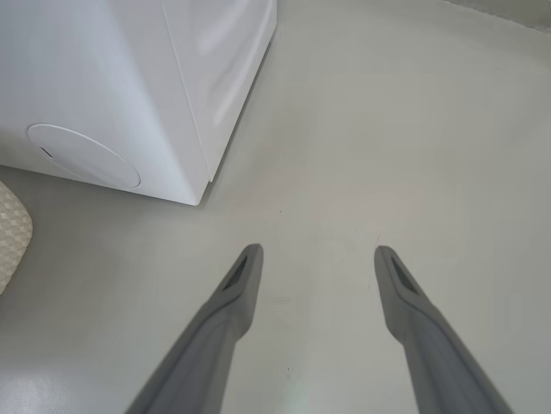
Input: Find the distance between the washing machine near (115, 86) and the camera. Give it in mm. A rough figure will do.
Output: 202 mm
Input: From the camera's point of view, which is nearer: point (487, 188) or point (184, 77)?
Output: Point (184, 77)
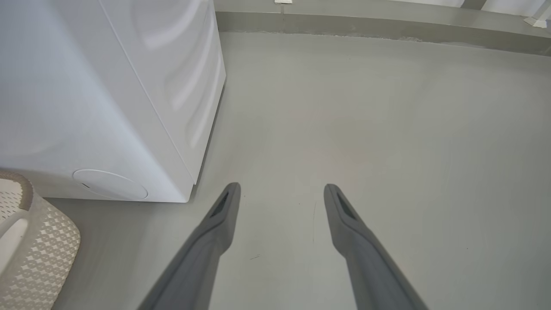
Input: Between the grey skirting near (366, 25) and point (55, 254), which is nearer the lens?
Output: Point (55, 254)
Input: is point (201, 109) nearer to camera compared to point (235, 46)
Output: Yes
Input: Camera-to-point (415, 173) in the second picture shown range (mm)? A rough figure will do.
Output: 434 mm
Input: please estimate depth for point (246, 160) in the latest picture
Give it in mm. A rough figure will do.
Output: 459 mm
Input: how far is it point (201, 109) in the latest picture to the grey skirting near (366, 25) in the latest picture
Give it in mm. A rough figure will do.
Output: 695 mm
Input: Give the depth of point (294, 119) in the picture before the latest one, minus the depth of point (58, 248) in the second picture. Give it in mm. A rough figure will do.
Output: 150 mm
